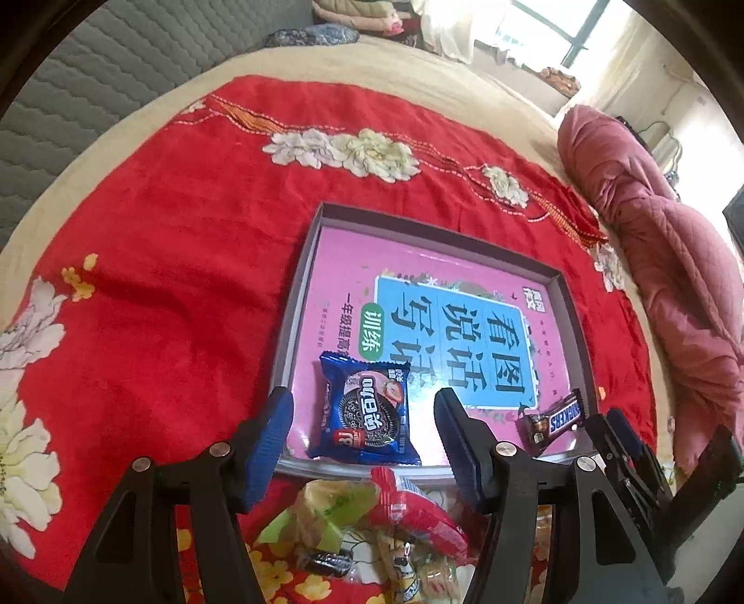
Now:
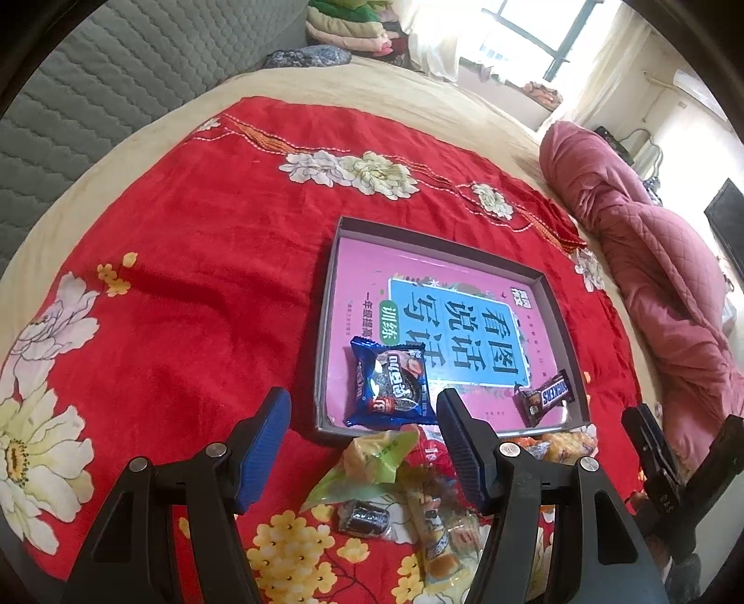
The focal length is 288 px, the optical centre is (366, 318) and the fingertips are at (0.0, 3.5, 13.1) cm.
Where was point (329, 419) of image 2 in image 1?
[288, 450]
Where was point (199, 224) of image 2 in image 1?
[167, 216]
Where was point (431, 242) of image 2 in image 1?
[430, 233]
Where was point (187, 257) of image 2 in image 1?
[147, 256]
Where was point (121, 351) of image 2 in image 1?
[82, 362]
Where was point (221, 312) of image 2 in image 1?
[182, 318]
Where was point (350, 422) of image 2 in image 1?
[314, 453]
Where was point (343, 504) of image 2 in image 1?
[301, 544]
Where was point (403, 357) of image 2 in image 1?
[380, 380]
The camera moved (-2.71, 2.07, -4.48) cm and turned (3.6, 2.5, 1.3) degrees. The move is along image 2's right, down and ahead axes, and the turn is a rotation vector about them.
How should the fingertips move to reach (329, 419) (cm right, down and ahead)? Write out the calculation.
In image 1: (288, 450)
Lens distortion: too large to triangulate
Depth: about 20.5 cm
Right of the camera: about -2.8 cm
Down from the camera: about 7.6 cm
From the fingertips = (right, down, depth) - fingertips = (-2.8, 7.6, 20.5) - (0.0, 3.5, 13.1) = (-2.8, 4.1, 7.4) cm
Between the fingers? no
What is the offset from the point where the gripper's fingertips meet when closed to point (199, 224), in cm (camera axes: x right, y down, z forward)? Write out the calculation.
In image 1: (167, 216)
Lens distortion: too large to triangulate
Depth: about 26.0 cm
Right of the camera: about -17.9 cm
Down from the camera: about -10.1 cm
From the fingertips = (right, down, depth) - fingertips = (-17.9, -10.1, 26.0) - (0.0, 3.5, 13.1) = (-17.9, -13.6, 12.9) cm
Between the fingers? no
